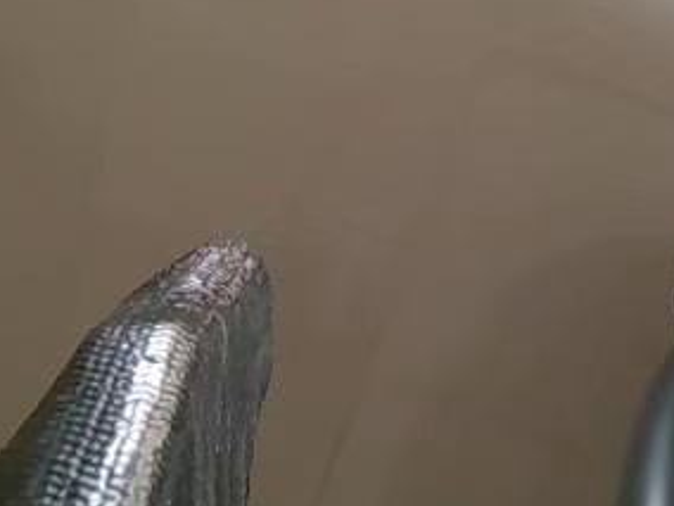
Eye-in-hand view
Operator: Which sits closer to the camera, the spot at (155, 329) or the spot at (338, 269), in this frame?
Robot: the spot at (155, 329)
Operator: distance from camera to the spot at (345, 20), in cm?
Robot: 48.7cm
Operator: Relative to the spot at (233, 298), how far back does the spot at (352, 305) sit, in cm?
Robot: 49.2cm
